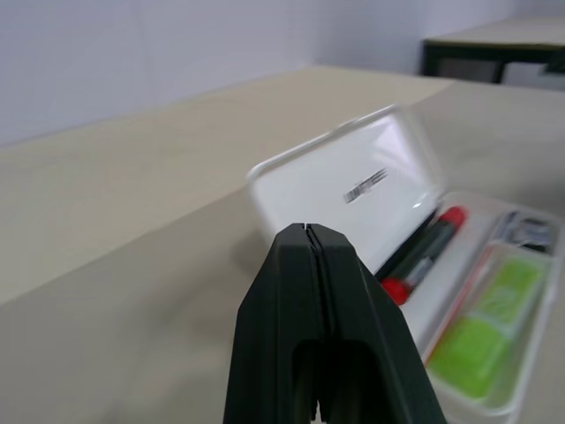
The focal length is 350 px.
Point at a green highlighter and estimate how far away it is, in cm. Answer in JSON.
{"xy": [470, 355], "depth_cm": 17.1}
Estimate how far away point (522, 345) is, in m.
0.182
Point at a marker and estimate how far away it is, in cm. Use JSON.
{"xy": [412, 268], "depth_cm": 21.7}
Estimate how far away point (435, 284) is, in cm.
22.4
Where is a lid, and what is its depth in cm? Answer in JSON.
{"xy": [365, 180], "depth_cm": 24.3}
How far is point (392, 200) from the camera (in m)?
0.258
